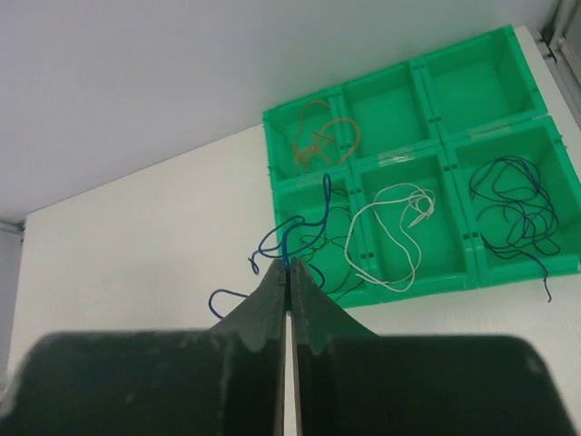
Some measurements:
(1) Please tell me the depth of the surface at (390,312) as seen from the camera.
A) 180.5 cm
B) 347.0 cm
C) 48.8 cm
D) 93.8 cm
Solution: C
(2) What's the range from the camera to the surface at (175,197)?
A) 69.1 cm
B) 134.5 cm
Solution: A
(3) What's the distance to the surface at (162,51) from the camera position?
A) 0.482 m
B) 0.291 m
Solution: A
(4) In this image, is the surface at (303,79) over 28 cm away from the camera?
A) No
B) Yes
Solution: B
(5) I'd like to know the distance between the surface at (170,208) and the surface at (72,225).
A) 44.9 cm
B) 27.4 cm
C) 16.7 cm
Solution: B
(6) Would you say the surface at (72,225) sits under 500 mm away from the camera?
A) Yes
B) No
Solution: B
